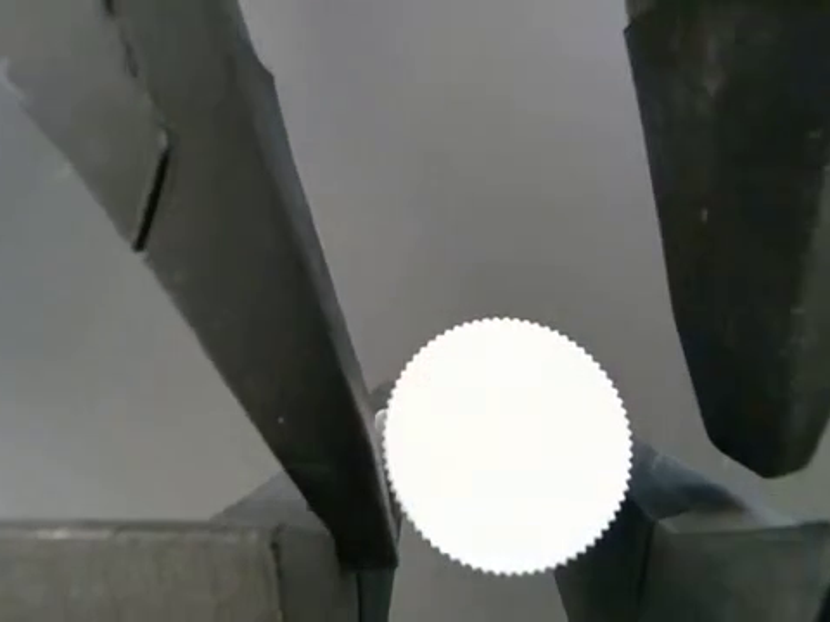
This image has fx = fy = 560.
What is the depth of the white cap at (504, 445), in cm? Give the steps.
Real size ~ 2.9 cm
Edges: (384, 445), (630, 445)
Apparent size = 630 - 384 = 246 px
Distance from the camera = focal length * real size / apparent size = 560 * 2.9 / 246 = 6.6 cm
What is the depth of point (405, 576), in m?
0.195
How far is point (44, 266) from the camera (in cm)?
27.0
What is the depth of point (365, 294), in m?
0.245
